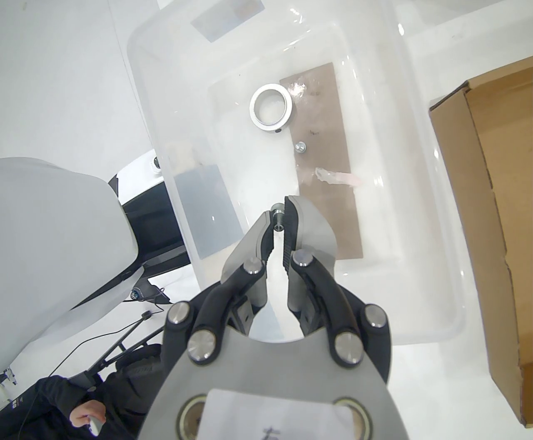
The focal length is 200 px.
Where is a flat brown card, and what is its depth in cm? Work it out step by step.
Position in the image: (329, 124)
Endpoints: (295, 168), (349, 160)
Size in the image = √((349 − 295)² + (168 − 160)²) = 55 px
Real size ≈ 5.9 cm
Distance from the camera = focal length × real size / size in the image = 200 × 5.9 / 55 = 21.5 cm
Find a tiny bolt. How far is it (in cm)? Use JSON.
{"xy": [300, 146], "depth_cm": 22.1}
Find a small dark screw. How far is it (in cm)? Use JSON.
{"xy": [278, 216], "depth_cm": 12.8}
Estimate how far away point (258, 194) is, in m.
0.252
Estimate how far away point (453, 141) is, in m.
0.174
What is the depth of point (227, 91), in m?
0.241
